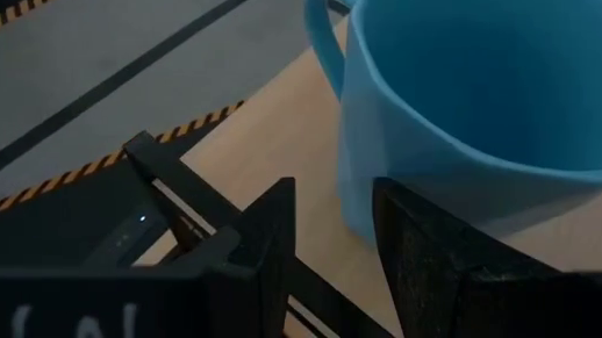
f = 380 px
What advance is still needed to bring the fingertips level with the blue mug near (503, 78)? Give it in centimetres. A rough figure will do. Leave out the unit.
5
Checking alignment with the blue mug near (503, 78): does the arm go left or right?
right
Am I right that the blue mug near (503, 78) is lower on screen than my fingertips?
no
